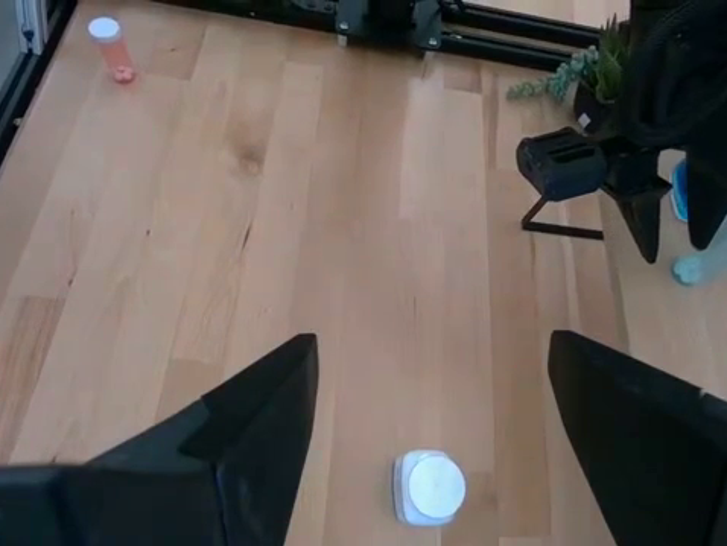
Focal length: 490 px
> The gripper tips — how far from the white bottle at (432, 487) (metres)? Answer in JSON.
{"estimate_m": 0.250}
